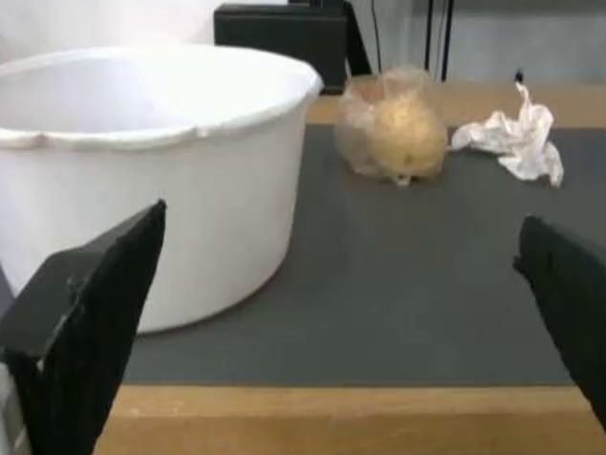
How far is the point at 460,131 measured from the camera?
0.486 meters

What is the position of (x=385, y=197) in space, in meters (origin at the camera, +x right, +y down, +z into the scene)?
(0.072, -0.019, 0.400)

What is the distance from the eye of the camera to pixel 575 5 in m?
3.034

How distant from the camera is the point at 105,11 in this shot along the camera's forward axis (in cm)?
81.8

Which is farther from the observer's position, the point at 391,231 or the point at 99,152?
the point at 391,231

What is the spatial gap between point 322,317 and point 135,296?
0.172 meters

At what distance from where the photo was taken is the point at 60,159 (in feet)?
0.651

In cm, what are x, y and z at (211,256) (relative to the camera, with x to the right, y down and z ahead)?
(-4.8, 1.2, 24.3)

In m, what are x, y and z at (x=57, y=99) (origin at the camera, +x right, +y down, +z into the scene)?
(-0.182, -0.071, 0.344)

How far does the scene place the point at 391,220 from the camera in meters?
0.366

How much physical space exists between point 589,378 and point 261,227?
0.185m

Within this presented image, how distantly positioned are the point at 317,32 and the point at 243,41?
0.110 m

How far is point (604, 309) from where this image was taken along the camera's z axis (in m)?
0.096

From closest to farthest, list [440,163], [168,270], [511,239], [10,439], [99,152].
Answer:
[10,439] → [99,152] → [168,270] → [511,239] → [440,163]

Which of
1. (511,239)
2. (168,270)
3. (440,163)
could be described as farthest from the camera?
(440,163)

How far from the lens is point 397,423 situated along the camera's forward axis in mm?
219

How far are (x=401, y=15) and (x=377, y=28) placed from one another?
180mm

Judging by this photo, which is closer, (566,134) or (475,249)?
(475,249)

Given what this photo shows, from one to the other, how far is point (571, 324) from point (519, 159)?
369mm

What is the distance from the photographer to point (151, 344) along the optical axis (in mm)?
249

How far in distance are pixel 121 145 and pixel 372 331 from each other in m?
0.149

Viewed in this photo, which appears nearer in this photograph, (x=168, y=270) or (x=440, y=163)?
(x=168, y=270)

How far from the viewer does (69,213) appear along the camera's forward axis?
0.693ft
